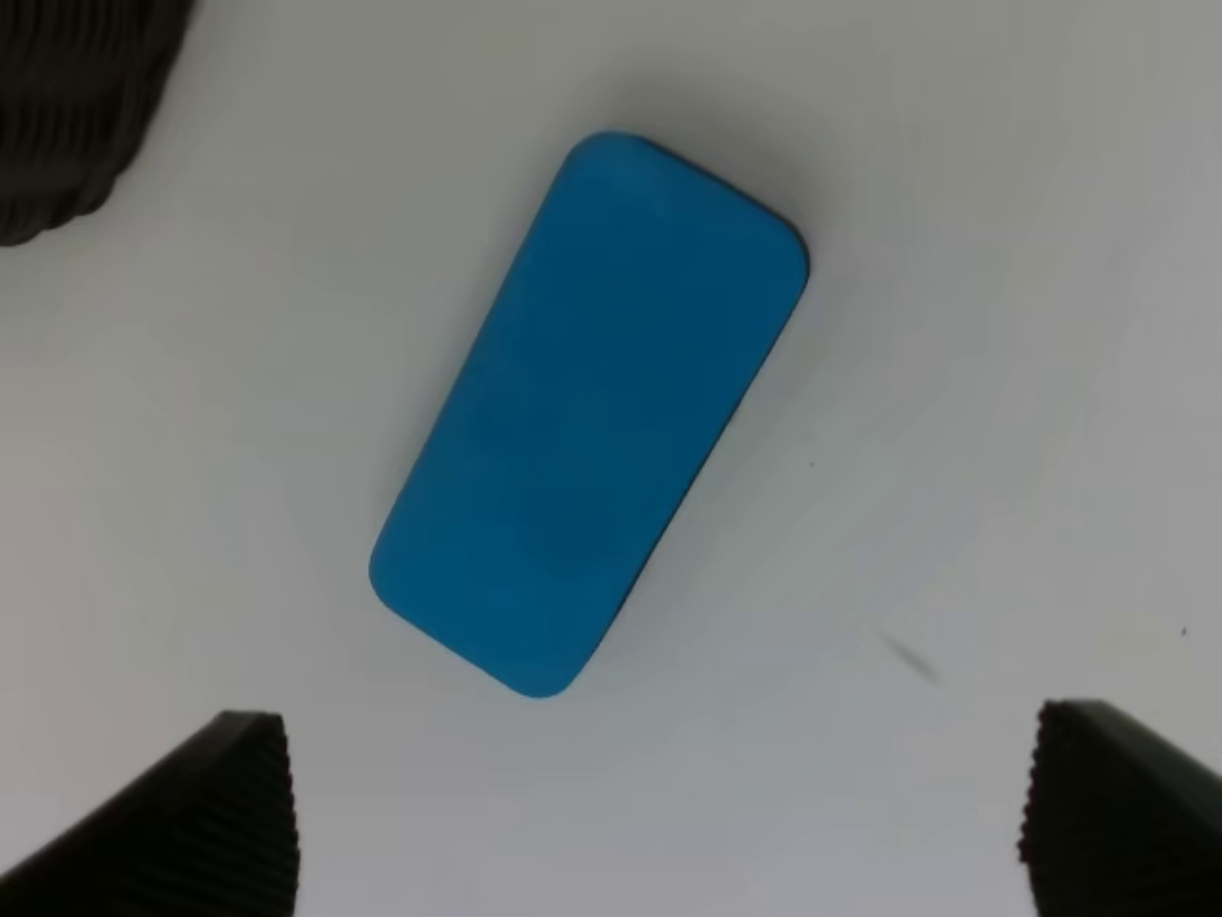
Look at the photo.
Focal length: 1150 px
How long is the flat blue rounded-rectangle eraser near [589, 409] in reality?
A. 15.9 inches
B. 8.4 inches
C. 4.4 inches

C

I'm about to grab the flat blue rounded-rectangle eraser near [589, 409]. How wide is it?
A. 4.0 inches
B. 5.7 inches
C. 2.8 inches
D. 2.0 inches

D

